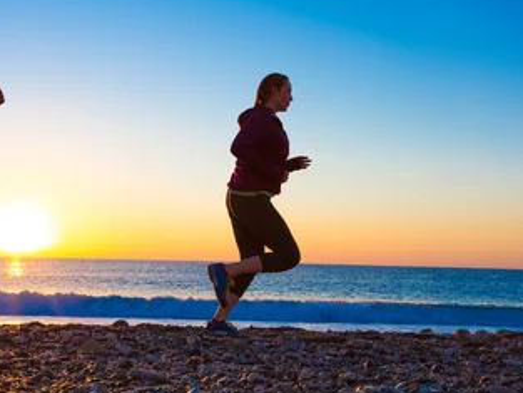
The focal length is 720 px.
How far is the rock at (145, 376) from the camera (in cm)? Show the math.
Edge pixels: (128, 373), (167, 377)
Actual span ≈ 20.7 cm
Span in pixels = √((167 - 128)² + (377 - 373)²) = 39 px
Distance = focal length · actual span / span in pixels = 720 · 20.7 / 39 = 382.2 cm
